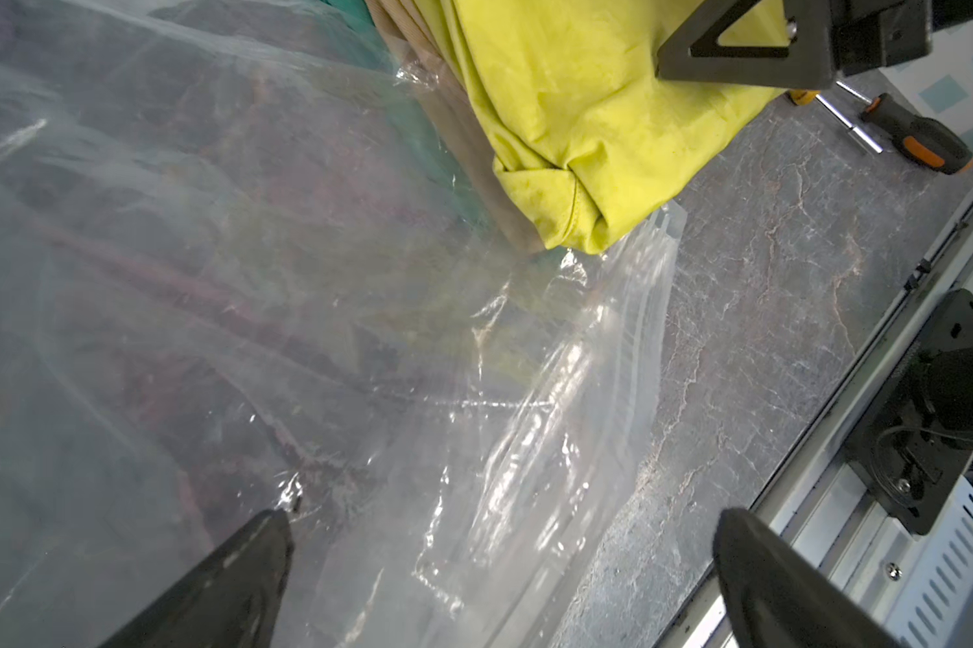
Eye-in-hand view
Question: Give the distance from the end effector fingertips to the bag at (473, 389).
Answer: 17 centimeters

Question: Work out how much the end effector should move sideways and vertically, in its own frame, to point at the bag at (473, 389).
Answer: 1 centimeter left / 8 centimeters down

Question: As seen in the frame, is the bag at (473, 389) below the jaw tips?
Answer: no

